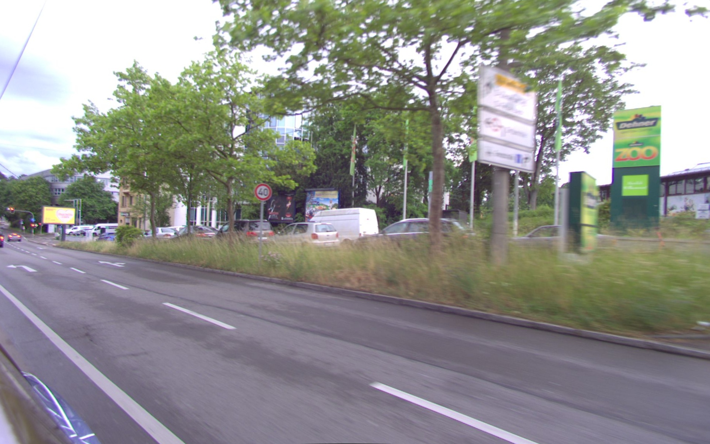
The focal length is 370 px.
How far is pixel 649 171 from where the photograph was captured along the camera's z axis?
1815 cm

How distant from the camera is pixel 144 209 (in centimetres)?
5137

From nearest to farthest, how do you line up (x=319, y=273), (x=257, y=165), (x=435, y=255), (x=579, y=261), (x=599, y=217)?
(x=579, y=261) < (x=435, y=255) < (x=319, y=273) < (x=257, y=165) < (x=599, y=217)

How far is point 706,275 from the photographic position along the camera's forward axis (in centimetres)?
585

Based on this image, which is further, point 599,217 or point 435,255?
point 599,217

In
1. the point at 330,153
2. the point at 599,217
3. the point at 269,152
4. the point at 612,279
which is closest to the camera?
the point at 612,279

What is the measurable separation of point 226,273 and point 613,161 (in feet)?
64.2

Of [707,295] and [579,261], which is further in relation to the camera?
[579,261]

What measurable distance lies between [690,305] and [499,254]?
321 centimetres

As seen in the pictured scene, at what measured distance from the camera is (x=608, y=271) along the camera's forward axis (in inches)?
255

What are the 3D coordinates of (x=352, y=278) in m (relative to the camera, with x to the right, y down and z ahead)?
(0.07, 1.44, 9.47)

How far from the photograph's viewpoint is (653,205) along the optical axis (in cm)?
1803

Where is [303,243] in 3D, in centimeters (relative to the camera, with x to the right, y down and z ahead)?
(-168, 81, 1348)

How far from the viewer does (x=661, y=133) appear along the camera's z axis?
58.8ft

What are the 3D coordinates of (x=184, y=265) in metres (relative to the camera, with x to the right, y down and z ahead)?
(-7.37, 1.93, 16.46)

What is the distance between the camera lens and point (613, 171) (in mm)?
19093

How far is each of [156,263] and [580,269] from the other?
60.9ft

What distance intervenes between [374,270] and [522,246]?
143 inches

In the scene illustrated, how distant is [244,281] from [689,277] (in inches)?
433

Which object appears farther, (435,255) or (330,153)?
(330,153)

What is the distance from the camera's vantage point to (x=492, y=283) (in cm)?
713

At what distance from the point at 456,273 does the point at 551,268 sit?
169cm

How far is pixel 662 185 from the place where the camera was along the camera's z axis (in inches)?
710
